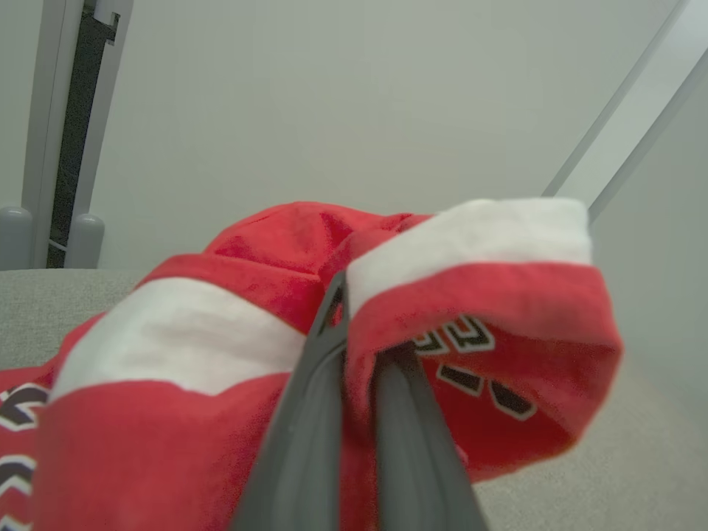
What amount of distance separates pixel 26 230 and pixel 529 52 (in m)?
0.89

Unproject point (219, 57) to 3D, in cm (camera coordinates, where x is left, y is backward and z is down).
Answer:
(17.2, -45.5, -26.6)

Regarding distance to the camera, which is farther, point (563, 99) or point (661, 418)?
point (563, 99)

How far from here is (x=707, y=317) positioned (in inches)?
26.07

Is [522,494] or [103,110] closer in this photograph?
[522,494]

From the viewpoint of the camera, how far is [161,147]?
490 mm

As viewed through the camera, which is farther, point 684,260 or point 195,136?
point 684,260

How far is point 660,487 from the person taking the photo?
32.9 cm

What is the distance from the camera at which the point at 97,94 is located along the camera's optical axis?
1.376ft

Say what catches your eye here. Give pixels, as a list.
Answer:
- clothing (187,413)

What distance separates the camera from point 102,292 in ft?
0.89

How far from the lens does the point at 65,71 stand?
0.39m

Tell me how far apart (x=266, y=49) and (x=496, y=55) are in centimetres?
43.9

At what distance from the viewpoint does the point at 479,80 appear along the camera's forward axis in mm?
679

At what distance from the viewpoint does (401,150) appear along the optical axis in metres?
0.70

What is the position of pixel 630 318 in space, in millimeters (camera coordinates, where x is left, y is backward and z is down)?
(-628, -788, 122)

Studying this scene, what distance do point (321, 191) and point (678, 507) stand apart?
2.051 feet

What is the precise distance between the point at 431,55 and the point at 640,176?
1.949ft
